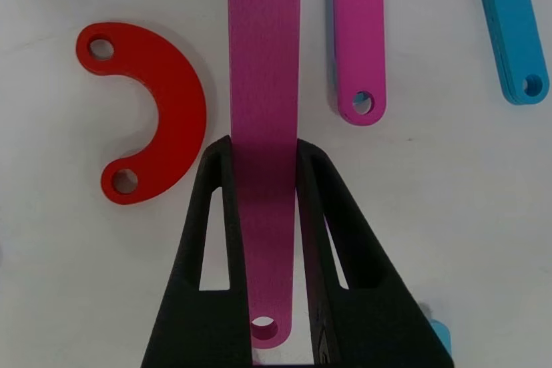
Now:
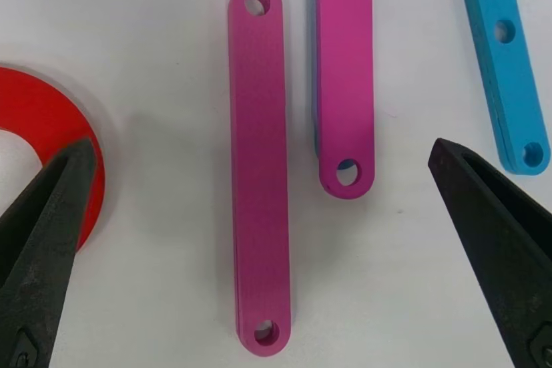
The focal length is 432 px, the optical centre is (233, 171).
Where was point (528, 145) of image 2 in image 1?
[528, 77]
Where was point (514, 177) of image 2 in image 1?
[515, 107]
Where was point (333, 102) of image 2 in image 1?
[348, 41]
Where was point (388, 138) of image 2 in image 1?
[398, 74]
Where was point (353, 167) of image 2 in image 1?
[367, 98]
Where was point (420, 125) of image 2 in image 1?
[427, 62]
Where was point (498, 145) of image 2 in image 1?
[500, 77]
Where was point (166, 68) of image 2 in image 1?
[204, 17]
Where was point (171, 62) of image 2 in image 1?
[208, 12]
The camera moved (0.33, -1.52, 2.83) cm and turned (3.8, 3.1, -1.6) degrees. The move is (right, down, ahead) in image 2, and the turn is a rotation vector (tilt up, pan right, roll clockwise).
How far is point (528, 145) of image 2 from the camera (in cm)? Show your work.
In image 1: (528, 77)
Lens distortion: small
With the camera's turn undone = (528, 77) rotated by (-3.8, -3.1, 1.6) degrees = (494, 117)
Parallax in x = 494 - 528 = -34 px
Pixels from centre = 494 - 233 = 261 px
Depth = (focal length × move right - pixels from centre × move ahead) / parallax = (432 × 0.33 - 261 × 2.83) / (-34) = (142.56 - 738.63) / (-34) = -596.07 / (-34) = 17.5 cm
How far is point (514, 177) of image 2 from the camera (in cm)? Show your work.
In image 1: (515, 107)
Lens distortion: small
With the camera's turn undone = (515, 107) rotated by (-3.8, -3.1, 1.6) degrees = (482, 145)
Parallax in x = 482 - 514 = -32 px
Pixels from centre = 482 - 233 = 249 px
Depth = (focal length × move right - pixels from centre × move ahead) / parallax = (432 × 0.33 - 249 × 2.83) / (-32) = (142.56 - 704.67) / (-32) = -562.11 / (-32) = 17.6 cm
